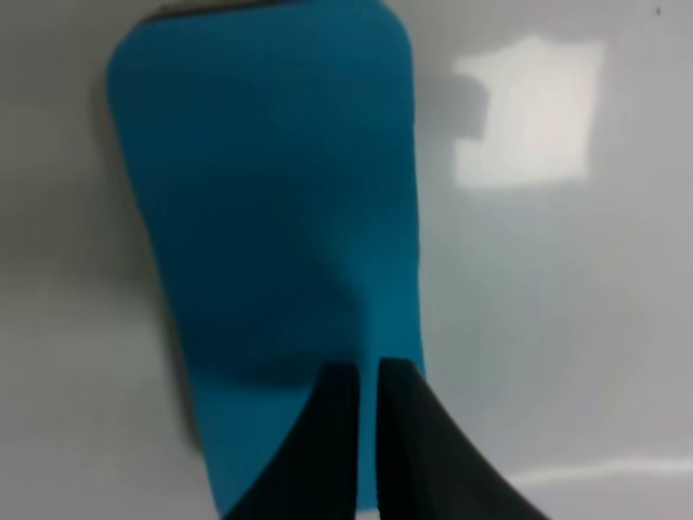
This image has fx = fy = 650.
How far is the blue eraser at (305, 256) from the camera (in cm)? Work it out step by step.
True size ≈ 5.1 cm
Opposite edges: (157, 262), (418, 253)
Size in pixels = √((418 − 157)² + (262 − 253)²) = 261 px
Distance from the camera = focal length × true size ÷ size in pixels = 650 × 5.1 ÷ 261 = 12.7 cm
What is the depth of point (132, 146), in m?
0.11
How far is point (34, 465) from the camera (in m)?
0.14
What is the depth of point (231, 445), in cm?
14.5
